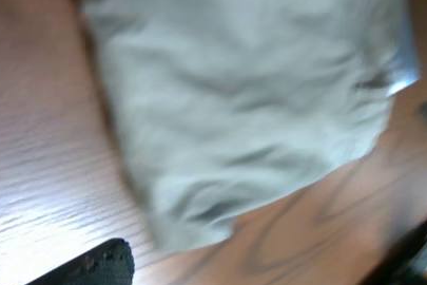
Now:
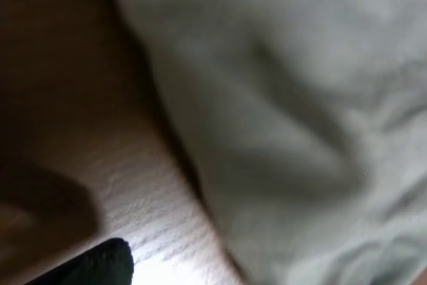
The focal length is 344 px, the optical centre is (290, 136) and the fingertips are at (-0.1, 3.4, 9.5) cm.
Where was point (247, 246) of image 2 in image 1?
[136, 161]
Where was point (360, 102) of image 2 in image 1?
[221, 90]
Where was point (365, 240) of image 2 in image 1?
[215, 177]
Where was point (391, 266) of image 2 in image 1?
[230, 199]
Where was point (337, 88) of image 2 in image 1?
[208, 79]
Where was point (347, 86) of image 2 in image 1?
[216, 79]
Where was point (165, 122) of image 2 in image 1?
[98, 80]
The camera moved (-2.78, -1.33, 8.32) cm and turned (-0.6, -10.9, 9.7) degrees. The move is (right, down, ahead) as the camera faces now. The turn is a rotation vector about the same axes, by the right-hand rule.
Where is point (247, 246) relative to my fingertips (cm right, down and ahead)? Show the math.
In image 1: (136, 161)
Lens distortion: small
Corrected for the turn = (136, 161) rotated by (0.6, 10.9, -9.7) degrees = (215, 175)
Shift in y = 175 - 246 = -71 px
Pixels from centre = 175 - 136 = 39 px
Depth = (focal length * move down - pixels from centre * move ahead) / shift = (344 * (-1.33) - 39 * 8.32) / (-71) = (-457.52 - 324.48) / (-71) = -782 / (-71) = 11.0 cm
Right of the camera = (x - centre x) * depth / focal length = (247 - 290) * 11.0 / 344 = -1.4 cm
Down from the camera = (y - centre y) * depth / focal length = (246 - 136) * 11.0 / 344 = 3.5 cm
From the fingertips = (right, down, depth) - fingertips = (-1.4, 3.5, 11.0) - (-0.1, 3.4, 9.5) = (-1.3, 0.1, 1.5) cm
Between the fingers? maybe
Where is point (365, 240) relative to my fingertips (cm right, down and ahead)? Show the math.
In image 1: (215, 177)
Lens distortion: small
Corrected for the turn = (215, 177) rotated by (0.6, 10.9, -9.7) degrees = (289, 179)
Shift in x = 289 - 365 = -76 px
Pixels from centre = 289 - 290 = -1 px
Depth = (focal length * move right - pixels from centre * move ahead) / shift = (344 * (-2.78) - (-1) * 8.32) / (-76) = (-956.32 - (-8.32)) / (-76) = -948 / (-76) = 12.5 cm
Right of the camera = (x - centre x) * depth / focal length = (365 - 290) * 12.5 / 344 = 2.7 cm
Down from the camera = (y - centre y) * depth / focal length = (240 - 136) * 12.5 / 344 = 3.8 cm
From the fingertips = (right, down, depth) - fingertips = (2.7, 3.8, 12.5) - (-0.1, 3.4, 9.5) = (2.8, 0.4, 3.0) cm
Between the fingers? no
